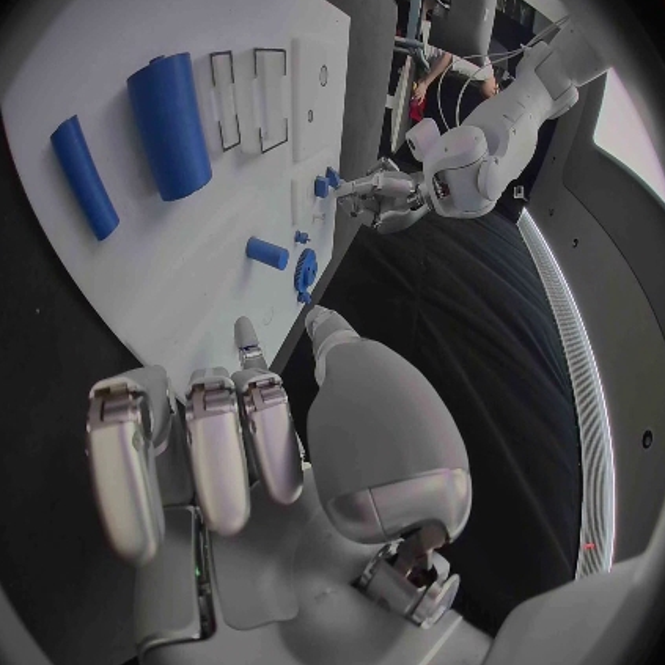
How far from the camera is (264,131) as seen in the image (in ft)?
0.470

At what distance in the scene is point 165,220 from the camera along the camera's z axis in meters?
0.100

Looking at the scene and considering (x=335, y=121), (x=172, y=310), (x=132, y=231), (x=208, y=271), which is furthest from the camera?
(x=335, y=121)

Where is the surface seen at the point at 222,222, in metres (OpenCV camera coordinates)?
(-0.086, -0.072, 0.146)

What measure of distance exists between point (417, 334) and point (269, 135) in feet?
2.429

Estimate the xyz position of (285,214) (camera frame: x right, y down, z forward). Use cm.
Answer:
(-5.4, -11.3, 23.4)

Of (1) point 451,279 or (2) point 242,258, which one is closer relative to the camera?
(2) point 242,258

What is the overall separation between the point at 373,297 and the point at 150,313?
77.4 cm

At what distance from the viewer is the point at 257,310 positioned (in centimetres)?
23.1

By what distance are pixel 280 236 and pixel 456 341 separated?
786mm

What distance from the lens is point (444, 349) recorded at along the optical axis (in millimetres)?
758

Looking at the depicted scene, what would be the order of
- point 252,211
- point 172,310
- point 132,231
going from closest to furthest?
point 132,231
point 172,310
point 252,211

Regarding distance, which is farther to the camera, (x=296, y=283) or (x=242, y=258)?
(x=296, y=283)

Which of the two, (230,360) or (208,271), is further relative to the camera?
(230,360)

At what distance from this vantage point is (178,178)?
0.080 metres

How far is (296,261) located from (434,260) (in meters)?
0.864

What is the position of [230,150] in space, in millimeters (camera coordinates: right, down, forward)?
(-75, -113, 128)

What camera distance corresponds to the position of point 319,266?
0.432 metres

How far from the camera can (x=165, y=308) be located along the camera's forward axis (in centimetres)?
11.5

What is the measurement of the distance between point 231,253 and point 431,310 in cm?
81.7

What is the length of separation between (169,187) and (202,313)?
0.085 meters

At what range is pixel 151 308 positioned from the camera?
105mm

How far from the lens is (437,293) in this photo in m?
0.859
